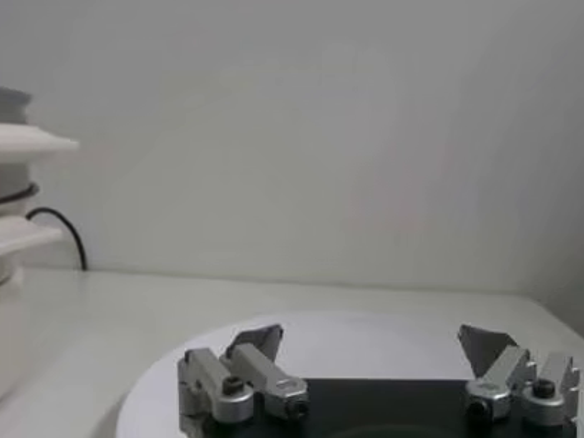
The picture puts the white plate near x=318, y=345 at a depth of 44.7 centimetres.
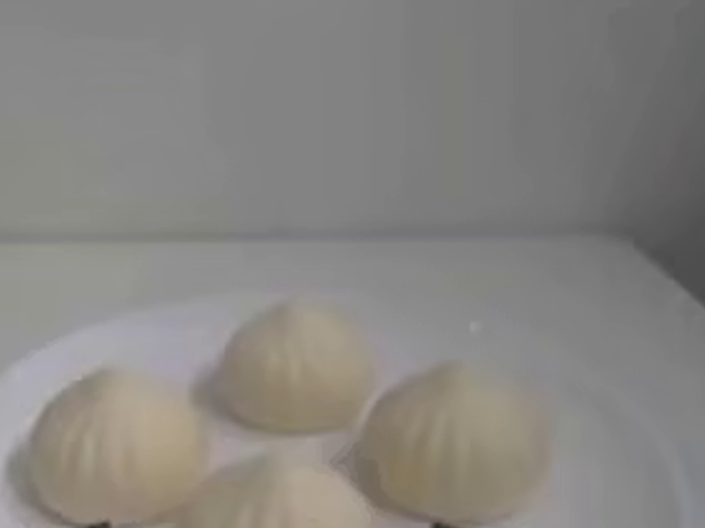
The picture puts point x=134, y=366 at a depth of 44.6 centimetres.
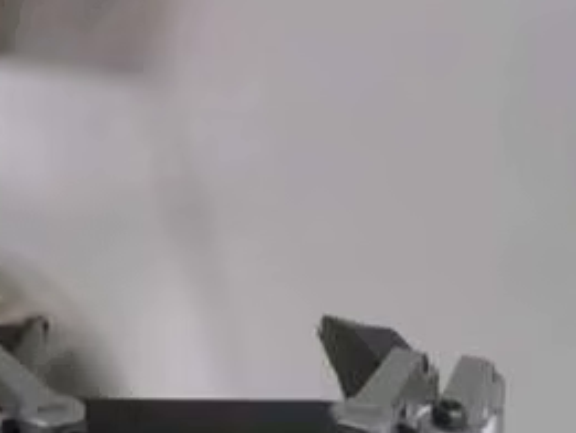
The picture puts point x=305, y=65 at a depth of 58.9 centimetres.
